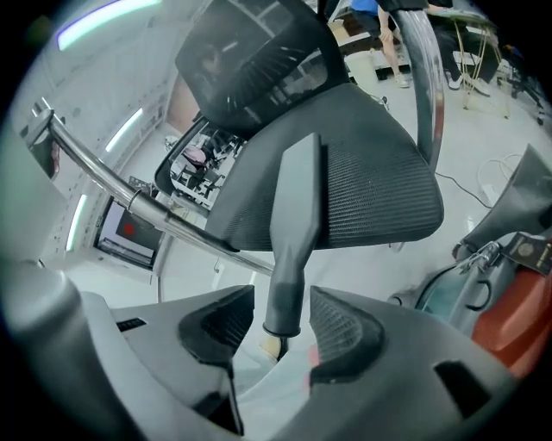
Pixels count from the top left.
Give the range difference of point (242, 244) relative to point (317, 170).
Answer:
65 mm
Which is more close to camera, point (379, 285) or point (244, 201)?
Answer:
point (244, 201)
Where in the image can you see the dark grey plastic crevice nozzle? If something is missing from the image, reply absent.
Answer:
(294, 215)
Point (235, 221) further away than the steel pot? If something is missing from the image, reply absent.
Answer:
absent
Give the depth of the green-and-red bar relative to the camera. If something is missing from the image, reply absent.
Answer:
absent
